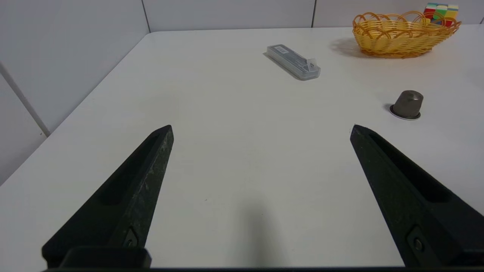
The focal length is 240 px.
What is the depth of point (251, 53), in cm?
47.4
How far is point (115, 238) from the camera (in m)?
0.07
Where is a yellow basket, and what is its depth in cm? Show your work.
Location: (399, 38)
Edge pixels: (354, 36), (453, 33)
Size in the image = √((453 − 354)² + (36 − 33)²) = 99 px
True size ≈ 16.7 cm
Depth = focal length × true size / size in the image = 240 × 16.7 / 99 = 40.5 cm
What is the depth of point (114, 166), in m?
0.26
